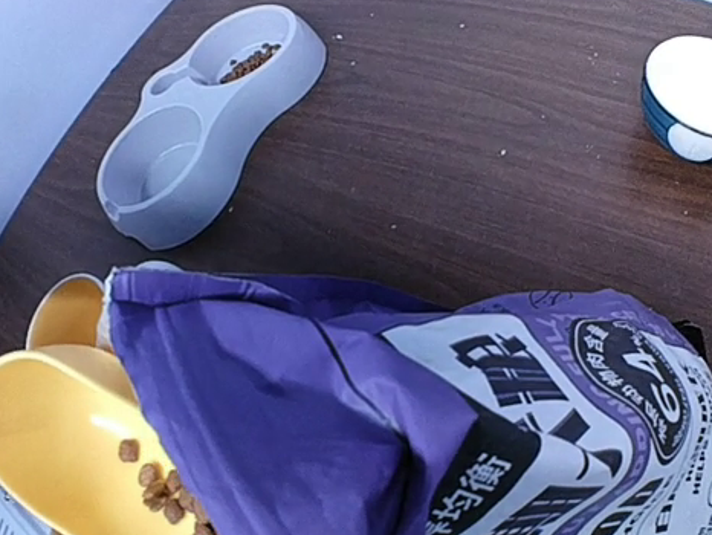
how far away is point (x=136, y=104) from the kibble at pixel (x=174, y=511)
About 600 mm apart.
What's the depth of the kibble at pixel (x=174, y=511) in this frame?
138 mm.
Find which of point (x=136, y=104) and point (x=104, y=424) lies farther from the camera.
Point (x=136, y=104), by depth.
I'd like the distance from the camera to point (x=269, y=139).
It's 504 mm away.
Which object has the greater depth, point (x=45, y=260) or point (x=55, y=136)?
I think point (x=55, y=136).
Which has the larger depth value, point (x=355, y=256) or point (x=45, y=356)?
Point (x=355, y=256) is farther.
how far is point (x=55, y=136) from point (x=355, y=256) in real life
Around 544 mm.
